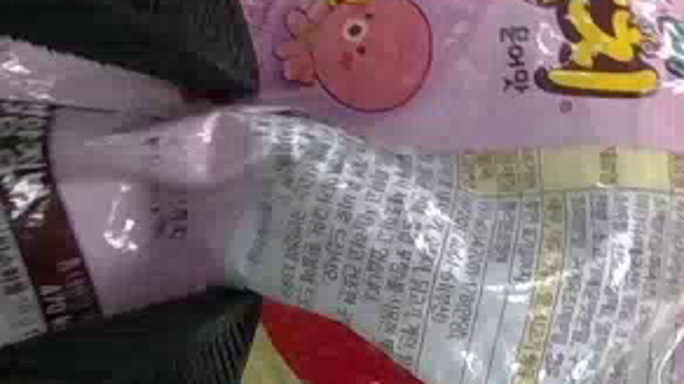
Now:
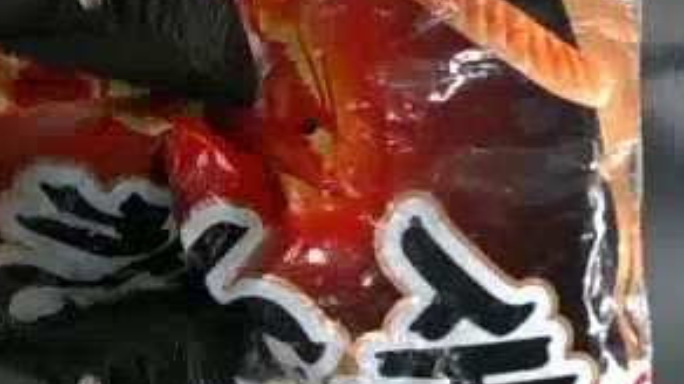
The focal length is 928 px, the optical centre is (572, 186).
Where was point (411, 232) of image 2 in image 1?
out of view
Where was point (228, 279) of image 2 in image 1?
moved
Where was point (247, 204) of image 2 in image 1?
moved
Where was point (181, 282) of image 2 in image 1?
moved
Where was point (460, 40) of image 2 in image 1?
moved
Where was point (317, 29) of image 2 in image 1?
moved
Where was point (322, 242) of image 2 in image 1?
moved
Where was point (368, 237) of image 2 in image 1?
out of view
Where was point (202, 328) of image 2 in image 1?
on the gripper
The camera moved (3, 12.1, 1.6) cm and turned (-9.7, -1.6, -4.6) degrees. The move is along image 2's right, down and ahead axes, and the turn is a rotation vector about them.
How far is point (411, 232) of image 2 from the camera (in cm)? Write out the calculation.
Same point in image 1: out of view, so can't triangulate
Depth ≈ 13.7 cm
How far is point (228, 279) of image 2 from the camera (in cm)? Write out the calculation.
Same point in image 1: it moved, so can't triangulate
Depth ≈ 13.8 cm
